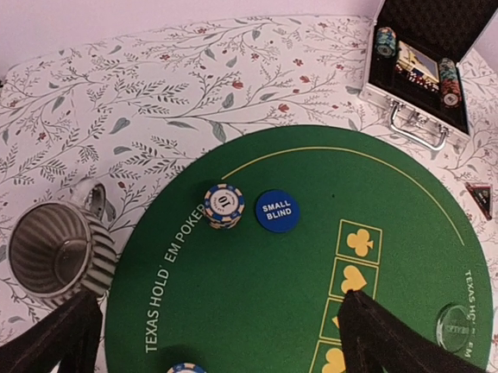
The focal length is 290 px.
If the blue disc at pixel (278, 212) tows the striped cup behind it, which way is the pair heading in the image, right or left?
Right.
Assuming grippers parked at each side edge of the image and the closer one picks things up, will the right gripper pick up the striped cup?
No.
